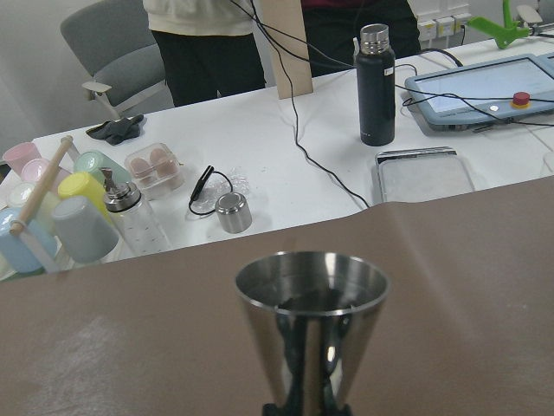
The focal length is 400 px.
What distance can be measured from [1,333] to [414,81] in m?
0.93

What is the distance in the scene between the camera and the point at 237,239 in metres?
0.54

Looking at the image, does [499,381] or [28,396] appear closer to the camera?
[499,381]

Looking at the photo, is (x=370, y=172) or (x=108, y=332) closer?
(x=108, y=332)

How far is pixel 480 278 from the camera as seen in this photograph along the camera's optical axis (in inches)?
17.09

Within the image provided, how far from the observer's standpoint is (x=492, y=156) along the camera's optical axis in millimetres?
741

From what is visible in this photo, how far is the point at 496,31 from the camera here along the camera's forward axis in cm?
102.8

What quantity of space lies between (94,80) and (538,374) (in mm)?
1986

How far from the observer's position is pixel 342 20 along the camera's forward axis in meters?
1.38

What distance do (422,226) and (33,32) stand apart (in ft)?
7.54

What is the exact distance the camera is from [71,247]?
23.06 inches

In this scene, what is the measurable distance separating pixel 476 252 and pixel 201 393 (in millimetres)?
336

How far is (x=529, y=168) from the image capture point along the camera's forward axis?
69.9cm

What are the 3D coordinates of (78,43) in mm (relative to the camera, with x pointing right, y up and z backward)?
(-878, 734, -1770)

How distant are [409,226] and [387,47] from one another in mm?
379

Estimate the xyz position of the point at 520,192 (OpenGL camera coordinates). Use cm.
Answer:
(31.2, 2.2, -51.5)

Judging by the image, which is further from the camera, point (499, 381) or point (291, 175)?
point (291, 175)

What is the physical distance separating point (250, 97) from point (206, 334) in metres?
0.80

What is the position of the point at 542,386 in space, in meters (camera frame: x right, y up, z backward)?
(0.228, -0.151, -0.344)

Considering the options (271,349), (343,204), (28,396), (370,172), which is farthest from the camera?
(370,172)

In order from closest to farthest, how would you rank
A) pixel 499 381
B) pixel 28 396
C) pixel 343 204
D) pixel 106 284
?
1. pixel 499 381
2. pixel 28 396
3. pixel 106 284
4. pixel 343 204

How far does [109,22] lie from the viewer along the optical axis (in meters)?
1.85

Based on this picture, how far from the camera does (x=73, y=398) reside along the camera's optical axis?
1.368ft
